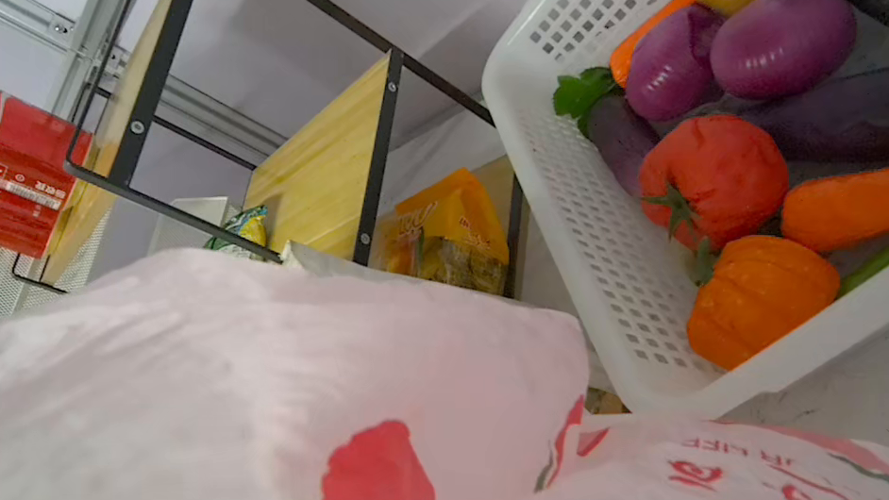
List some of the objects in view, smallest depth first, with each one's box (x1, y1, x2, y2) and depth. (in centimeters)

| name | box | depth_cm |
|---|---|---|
| orange pumpkin | [687, 235, 841, 370] | 31.7 |
| red tomato | [640, 115, 789, 249] | 35.0 |
| purple eggplant | [626, 4, 723, 122] | 42.5 |
| purple eggplant | [587, 94, 660, 198] | 46.4 |
| yellow snack bag | [373, 169, 510, 294] | 54.6 |

